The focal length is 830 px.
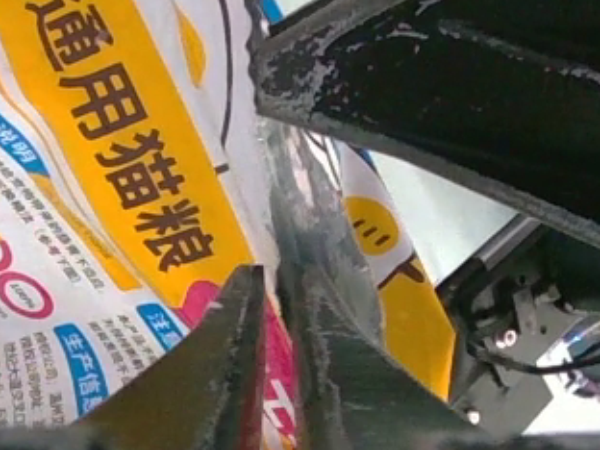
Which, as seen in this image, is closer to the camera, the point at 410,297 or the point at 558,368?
the point at 410,297

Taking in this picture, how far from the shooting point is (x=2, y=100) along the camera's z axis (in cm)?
18.7

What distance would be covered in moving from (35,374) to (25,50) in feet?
0.347

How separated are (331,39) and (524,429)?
47.1 centimetres

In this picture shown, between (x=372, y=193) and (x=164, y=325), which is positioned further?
(x=372, y=193)

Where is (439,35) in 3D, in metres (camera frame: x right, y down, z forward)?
(0.022, -0.030, 0.130)

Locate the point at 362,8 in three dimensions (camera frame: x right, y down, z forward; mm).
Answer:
(10, -35, 130)

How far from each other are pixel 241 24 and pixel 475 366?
407 millimetres

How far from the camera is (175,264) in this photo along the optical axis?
7.90 inches

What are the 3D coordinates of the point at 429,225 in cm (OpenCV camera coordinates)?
(8.1, 0.0, 51.9)

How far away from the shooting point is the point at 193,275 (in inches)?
7.94

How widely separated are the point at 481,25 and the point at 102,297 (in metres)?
0.136

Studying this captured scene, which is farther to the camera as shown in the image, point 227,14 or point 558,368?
point 558,368

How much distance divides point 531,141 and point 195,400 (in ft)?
0.250

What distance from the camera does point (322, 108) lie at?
142mm

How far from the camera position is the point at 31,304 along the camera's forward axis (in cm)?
23.5

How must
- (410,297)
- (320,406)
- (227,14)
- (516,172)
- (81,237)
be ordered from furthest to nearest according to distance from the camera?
(410,297) → (81,237) → (227,14) → (516,172) → (320,406)

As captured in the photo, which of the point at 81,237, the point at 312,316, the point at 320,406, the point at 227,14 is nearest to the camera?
the point at 320,406

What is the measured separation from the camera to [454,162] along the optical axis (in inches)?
5.46

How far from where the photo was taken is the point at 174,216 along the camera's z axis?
0.191 m

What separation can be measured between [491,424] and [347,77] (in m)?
0.442

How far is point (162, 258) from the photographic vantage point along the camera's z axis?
0.201 m

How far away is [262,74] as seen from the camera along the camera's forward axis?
0.141 meters
